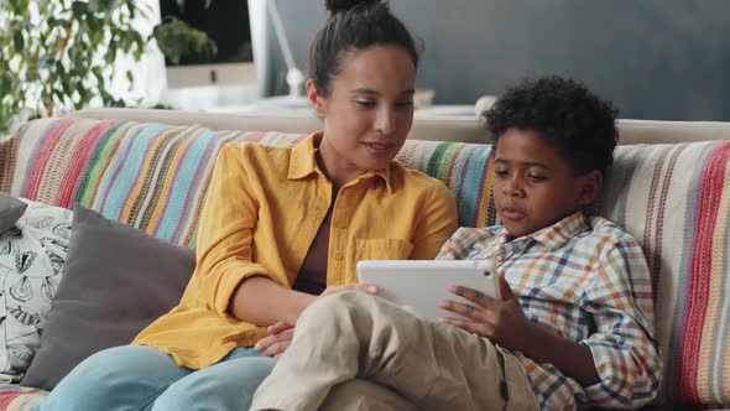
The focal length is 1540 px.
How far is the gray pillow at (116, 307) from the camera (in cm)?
227.8
